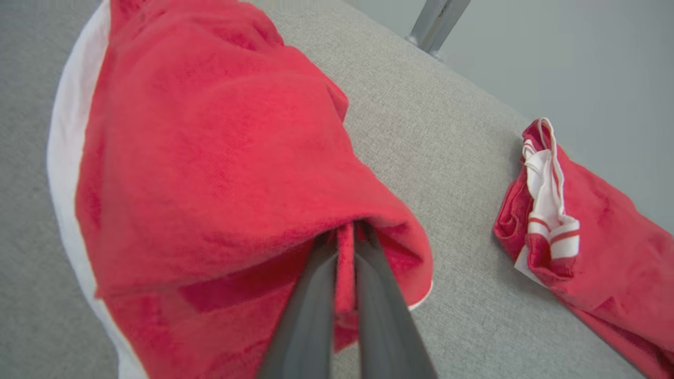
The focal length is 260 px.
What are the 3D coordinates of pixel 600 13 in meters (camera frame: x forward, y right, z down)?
(0.403, 0.440, -0.292)

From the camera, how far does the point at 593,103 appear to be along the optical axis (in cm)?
49.8

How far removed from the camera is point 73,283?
126 millimetres

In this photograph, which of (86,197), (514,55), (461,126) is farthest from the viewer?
(514,55)

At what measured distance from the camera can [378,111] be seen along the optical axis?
22.9cm

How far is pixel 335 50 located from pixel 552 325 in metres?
0.293

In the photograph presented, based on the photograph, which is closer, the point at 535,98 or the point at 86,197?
the point at 86,197

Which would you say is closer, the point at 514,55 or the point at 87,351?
the point at 87,351

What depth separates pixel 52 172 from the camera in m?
0.141

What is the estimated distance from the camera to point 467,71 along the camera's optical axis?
1.882 ft

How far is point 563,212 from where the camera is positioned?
169 millimetres

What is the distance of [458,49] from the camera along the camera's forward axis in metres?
0.553

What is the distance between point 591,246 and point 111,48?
0.372 meters

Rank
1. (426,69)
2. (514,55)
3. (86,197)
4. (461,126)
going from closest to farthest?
(86,197)
(461,126)
(426,69)
(514,55)

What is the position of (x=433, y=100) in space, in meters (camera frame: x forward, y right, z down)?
(0.265, 0.099, -0.091)

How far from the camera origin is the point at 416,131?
232 millimetres

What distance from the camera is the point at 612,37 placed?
0.416 m

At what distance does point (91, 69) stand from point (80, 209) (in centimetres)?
10.3

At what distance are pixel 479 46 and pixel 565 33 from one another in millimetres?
142

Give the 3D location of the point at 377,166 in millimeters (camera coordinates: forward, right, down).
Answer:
(200, 31, -17)

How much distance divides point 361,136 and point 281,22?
0.477ft

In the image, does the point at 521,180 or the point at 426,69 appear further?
the point at 426,69

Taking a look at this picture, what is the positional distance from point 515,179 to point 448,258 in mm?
124
